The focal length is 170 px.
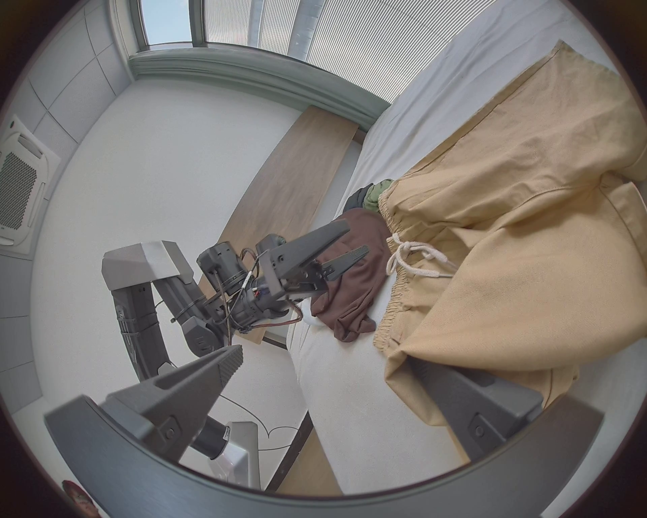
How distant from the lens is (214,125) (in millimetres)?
869

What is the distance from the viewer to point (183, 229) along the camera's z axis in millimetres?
760

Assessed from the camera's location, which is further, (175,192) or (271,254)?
(175,192)

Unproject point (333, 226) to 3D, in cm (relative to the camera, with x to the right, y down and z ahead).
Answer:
(0.9, -2.7, 14.3)

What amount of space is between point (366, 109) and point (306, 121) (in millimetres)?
411

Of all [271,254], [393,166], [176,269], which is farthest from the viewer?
[393,166]

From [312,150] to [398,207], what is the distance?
3.144ft

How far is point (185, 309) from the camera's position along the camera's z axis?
0.20 meters

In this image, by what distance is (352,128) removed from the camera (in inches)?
40.52

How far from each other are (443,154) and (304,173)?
2.688 ft

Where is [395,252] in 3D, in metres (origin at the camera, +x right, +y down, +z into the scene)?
(0.112, -0.011, 0.261)

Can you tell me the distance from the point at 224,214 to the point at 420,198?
912 millimetres

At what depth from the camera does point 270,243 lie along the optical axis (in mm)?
220

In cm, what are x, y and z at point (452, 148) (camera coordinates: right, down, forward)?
(22.0, -18.8, 22.4)

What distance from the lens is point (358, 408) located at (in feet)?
0.66

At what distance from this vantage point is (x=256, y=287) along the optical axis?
7.77 inches

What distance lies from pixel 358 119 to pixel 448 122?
1.02 metres

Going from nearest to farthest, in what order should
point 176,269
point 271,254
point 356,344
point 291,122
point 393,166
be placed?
point 271,254 → point 176,269 → point 356,344 → point 393,166 → point 291,122

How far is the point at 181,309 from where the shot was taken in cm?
19.9

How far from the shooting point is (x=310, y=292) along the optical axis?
20.2 centimetres

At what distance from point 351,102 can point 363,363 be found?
1.35m

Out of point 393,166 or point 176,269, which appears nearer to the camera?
point 176,269
